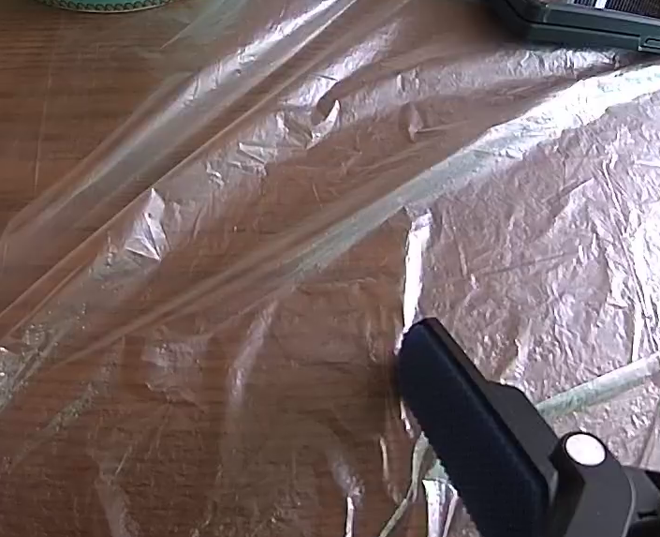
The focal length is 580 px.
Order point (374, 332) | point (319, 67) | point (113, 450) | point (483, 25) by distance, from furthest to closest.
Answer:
point (483, 25) → point (319, 67) → point (374, 332) → point (113, 450)

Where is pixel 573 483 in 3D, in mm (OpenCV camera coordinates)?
(38, 32, 76)

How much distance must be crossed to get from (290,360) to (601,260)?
0.10 m

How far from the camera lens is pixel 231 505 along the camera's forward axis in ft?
0.33

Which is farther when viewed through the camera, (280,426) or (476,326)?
(476,326)

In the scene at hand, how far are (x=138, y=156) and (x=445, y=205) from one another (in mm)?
77

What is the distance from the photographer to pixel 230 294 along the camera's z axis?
0.12 m

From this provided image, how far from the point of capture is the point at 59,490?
0.09 m

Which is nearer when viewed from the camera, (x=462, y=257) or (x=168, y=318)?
(x=168, y=318)

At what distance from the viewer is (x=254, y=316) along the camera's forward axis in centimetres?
11.9

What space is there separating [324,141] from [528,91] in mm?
78

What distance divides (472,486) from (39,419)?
79 mm

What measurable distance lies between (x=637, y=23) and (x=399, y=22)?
4.18 inches

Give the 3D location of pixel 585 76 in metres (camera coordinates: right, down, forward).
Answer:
(0.098, -0.063, 0.188)

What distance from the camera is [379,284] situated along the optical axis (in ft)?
0.42

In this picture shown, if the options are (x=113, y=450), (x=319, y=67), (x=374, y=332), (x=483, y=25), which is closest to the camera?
(x=113, y=450)

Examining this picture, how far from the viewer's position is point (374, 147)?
14.7cm

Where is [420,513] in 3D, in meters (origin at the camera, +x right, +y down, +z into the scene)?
(0.021, 0.050, 0.110)

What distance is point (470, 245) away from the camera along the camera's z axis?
14.1 centimetres

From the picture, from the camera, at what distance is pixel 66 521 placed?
3.58 inches

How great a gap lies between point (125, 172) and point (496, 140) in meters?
0.10

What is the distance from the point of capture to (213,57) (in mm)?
146

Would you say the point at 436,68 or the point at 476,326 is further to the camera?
the point at 436,68
